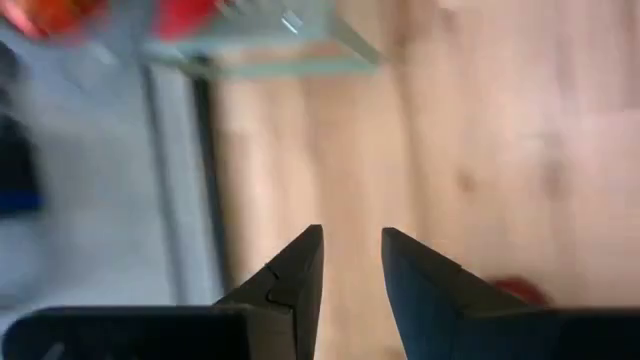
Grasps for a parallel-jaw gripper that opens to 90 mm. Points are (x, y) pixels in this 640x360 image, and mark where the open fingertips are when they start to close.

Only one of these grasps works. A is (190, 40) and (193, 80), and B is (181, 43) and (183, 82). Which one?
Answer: B

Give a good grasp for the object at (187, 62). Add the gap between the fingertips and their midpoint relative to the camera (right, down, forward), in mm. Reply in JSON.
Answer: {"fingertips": [[176, 88], [181, 37]], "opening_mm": 64, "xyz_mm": [-186, -154, 414]}

